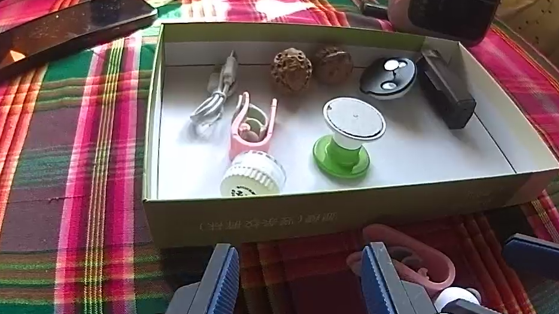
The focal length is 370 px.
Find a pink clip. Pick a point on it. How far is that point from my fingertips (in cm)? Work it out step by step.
Where the fingertips would meet: at (298, 254), depth ≈ 13.1 cm
Pink clip: at (254, 128), depth ≈ 19.8 cm
Ahead = object depth − fingertip depth = 19.8 − 13.1 = 6.7 cm
Right of the fingertips ≈ -2.4 cm
Down from the fingertips ≈ -5.1 cm
Distance = √(ahead² + right² + down²) = √(6.7² + (-2.4)² + (-5.1)²) = 8.8 cm
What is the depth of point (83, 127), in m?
0.20
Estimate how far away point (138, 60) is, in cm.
24.3
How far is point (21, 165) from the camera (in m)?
0.17
